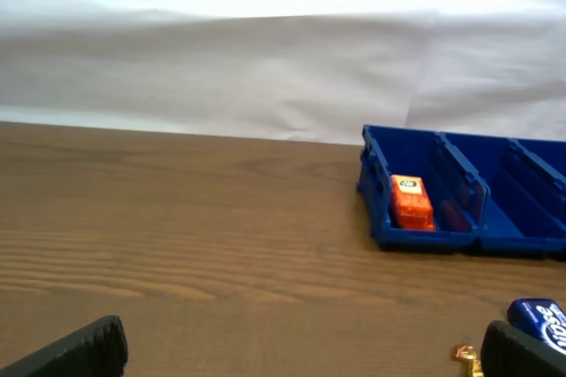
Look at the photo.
Let's figure out how wide the orange box at 411,205 is. Report lengths in centimetres. -> Edge to edge, the orange box at 411,205 spans 4.3 centimeters.
What's the camera depth reading for the blue tray at 530,195? Report lengths in centimetres. -> From the lens, the blue tray at 530,195 is about 43.1 centimeters away.
If you stretched a string from the blue tray at 530,195 straight to the orange box at 411,205, how long would it be? Report lengths in centimetres. -> Taking depth into account, the blue tray at 530,195 and the orange box at 411,205 are 15.8 centimeters apart.
